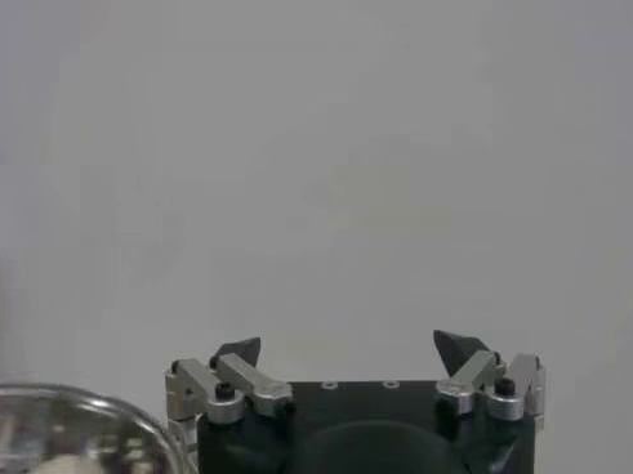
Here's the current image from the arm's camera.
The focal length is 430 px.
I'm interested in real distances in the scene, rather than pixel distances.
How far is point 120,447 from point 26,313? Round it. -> 19 in
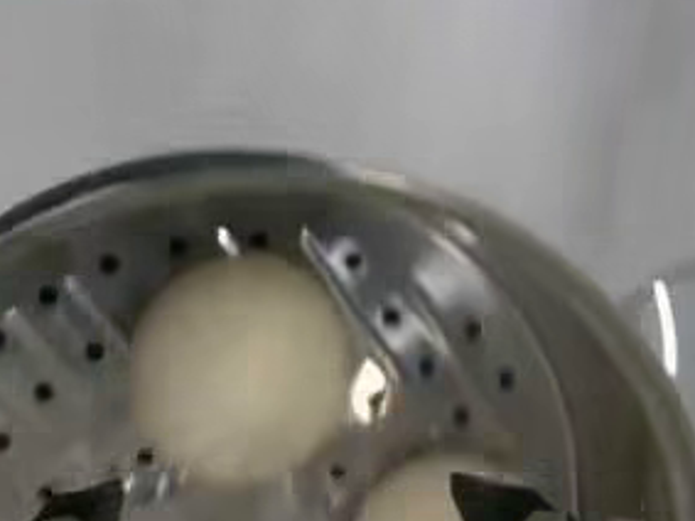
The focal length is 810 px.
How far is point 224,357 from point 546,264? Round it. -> 4 in
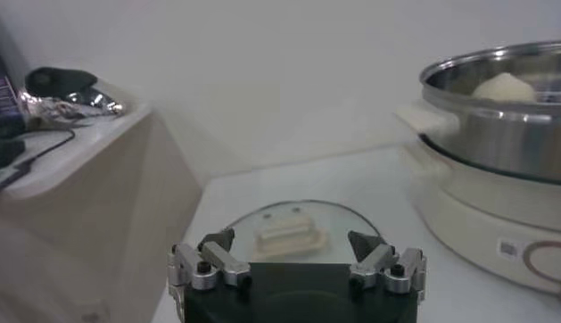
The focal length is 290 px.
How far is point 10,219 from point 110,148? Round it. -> 15 in
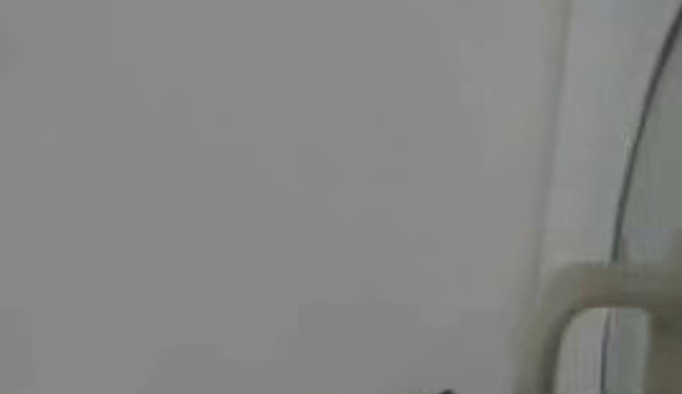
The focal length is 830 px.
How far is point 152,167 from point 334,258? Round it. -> 5 in
